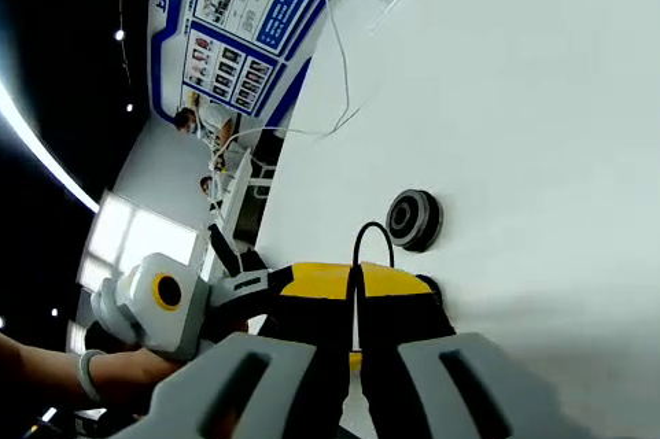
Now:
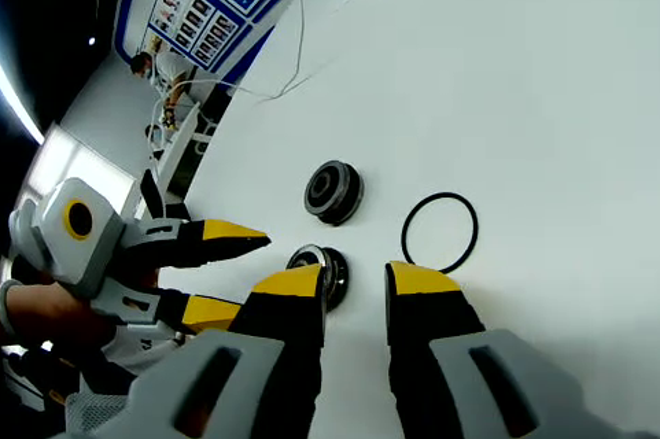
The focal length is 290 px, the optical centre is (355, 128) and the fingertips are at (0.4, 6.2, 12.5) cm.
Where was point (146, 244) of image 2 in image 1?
[235, 300]
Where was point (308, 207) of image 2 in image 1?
[391, 240]
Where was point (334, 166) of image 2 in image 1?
[410, 195]
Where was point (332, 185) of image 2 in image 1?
[413, 215]
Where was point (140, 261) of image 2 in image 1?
[231, 319]
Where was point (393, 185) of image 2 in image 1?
[469, 203]
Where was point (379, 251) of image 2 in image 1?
[464, 270]
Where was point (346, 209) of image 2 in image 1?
[429, 234]
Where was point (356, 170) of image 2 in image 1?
[432, 195]
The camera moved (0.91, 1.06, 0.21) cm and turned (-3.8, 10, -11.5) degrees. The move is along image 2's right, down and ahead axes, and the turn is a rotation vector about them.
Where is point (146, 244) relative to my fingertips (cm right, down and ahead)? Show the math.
In image 1: (235, 300)
Lens distortion: too large to triangulate
Depth ≈ 15.5 cm
Right of the camera ≈ -14.9 cm
Down from the camera ≈ 8.4 cm
Offset = (right, down, depth) - fingertips = (-14.9, 8.4, 15.5) - (0.4, 6.2, 12.5) = (-15.3, 2.2, 3.0) cm
Is that point where the fingertips would close? no
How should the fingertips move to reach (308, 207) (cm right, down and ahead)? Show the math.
In image 1: (391, 240)
Lens distortion: too large to triangulate
Depth ≈ 19.4 cm
Right of the camera ≈ -3.3 cm
Down from the camera ≈ 5.5 cm
Offset = (right, down, depth) - fingertips = (-3.3, 5.5, 19.4) - (0.4, 6.2, 12.5) = (-3.7, -0.7, 6.9) cm
Is that point where the fingertips would close? no
